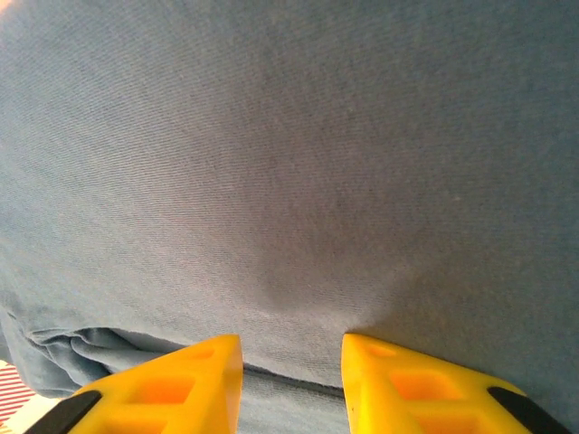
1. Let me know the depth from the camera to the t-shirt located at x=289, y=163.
roughly 6.8 cm
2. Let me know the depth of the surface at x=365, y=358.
roughly 7.4 cm
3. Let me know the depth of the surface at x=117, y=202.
roughly 10.8 cm
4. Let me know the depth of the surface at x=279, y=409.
roughly 12.3 cm
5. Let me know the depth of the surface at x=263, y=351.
roughly 11.1 cm
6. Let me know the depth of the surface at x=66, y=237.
roughly 13.4 cm
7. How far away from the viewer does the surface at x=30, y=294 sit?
roughly 17.4 cm
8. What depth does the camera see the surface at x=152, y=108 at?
roughly 7.9 cm
